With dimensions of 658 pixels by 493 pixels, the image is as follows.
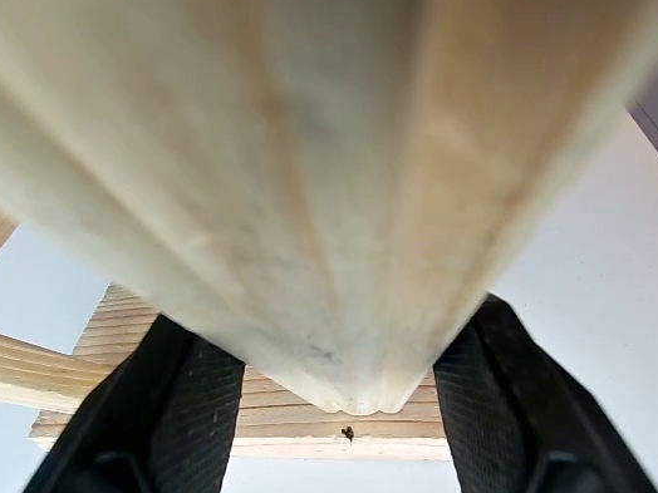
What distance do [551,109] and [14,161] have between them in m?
0.060

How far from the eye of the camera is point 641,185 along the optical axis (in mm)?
257

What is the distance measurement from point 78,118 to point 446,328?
0.061 m

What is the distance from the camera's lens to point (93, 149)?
1.70 inches

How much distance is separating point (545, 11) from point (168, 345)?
67mm

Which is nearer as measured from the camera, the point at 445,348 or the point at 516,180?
the point at 516,180

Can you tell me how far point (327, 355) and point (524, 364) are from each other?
34mm

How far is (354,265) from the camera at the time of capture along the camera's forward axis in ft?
0.185

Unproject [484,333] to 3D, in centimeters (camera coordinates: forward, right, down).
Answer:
(6.5, 2.7, 1.5)

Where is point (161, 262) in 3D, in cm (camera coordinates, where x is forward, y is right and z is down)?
(5.6, -2.5, 0.2)

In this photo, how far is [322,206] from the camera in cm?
4.8

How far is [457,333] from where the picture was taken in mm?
69

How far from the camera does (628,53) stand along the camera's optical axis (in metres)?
0.040

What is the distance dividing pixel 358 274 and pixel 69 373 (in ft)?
0.552

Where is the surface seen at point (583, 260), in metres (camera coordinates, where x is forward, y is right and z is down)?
(0.229, 0.152, 0.008)

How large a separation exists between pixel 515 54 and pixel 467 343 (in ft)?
0.154

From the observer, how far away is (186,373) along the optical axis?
0.202 feet

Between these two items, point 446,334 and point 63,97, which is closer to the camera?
point 63,97

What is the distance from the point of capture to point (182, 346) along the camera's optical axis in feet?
0.209

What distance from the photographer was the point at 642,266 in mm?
218

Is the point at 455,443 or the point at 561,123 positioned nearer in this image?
the point at 561,123
